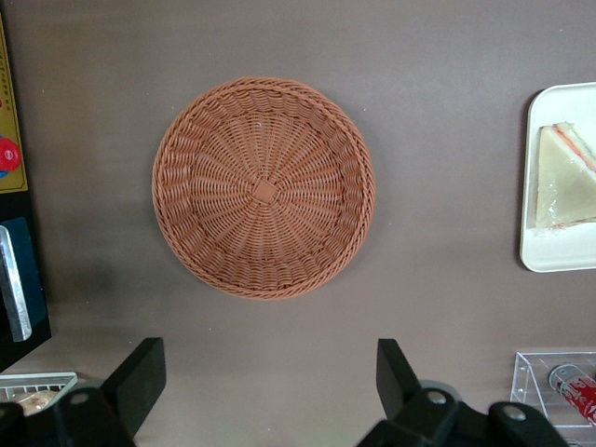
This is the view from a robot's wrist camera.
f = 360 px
What distance separates the spot at (256, 345) from the camera? [mm]
From where the picture was taken, the spot at (256, 345) is about 590 millimeters away.
Give me the range from the camera to the spot at (370, 182). [mm]
From the lens, the spot at (370, 182) is about 465 millimeters away.
Compute the depth of the spot at (89, 339) in camera coordinates. [mm]
Relative to the camera, the spot at (89, 339) sits at a depth of 591 millimeters.
